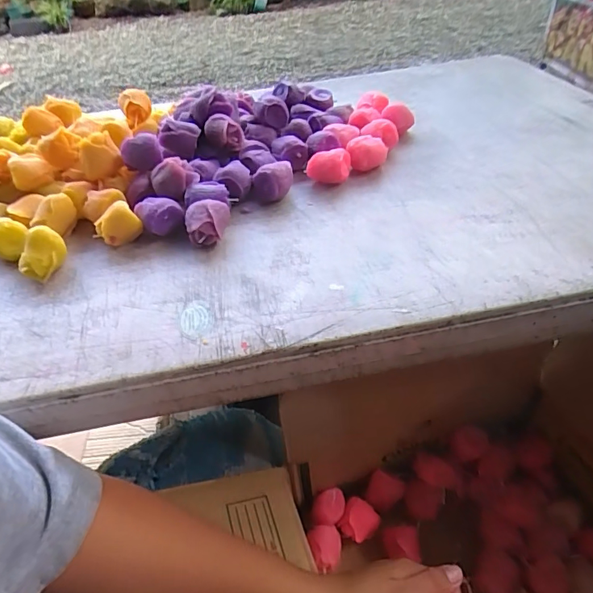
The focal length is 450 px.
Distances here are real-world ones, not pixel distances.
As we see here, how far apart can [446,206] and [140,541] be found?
1.257 feet

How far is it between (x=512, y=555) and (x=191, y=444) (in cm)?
34.1

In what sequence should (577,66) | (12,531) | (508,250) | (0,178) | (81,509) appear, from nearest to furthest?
(12,531)
(81,509)
(508,250)
(0,178)
(577,66)

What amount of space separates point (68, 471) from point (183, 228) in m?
0.224

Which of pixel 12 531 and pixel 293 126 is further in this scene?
pixel 293 126

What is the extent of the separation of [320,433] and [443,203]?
0.841 feet

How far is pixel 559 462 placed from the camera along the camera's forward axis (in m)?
0.509

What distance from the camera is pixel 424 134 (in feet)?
1.883

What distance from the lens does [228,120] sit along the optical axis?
481mm

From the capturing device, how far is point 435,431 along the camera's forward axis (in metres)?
0.517

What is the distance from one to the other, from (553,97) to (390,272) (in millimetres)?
455

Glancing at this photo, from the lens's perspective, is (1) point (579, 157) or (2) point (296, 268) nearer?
(2) point (296, 268)

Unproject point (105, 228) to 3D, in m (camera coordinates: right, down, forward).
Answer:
(-0.172, -0.061, 0.410)

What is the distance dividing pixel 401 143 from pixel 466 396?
30.3 cm

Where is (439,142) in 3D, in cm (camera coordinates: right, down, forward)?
(17.5, -18.7, 55.4)

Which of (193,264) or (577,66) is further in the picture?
(577,66)

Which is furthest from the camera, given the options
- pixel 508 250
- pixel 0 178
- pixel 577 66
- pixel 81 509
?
pixel 577 66

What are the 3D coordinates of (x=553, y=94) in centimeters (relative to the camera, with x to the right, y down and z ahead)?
(36.0, -28.4, 63.8)

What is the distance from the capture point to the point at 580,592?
0.433 meters

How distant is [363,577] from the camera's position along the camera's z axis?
331 millimetres

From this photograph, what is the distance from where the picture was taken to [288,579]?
32.5cm

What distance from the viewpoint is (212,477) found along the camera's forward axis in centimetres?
43.4

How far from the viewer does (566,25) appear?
1912 millimetres
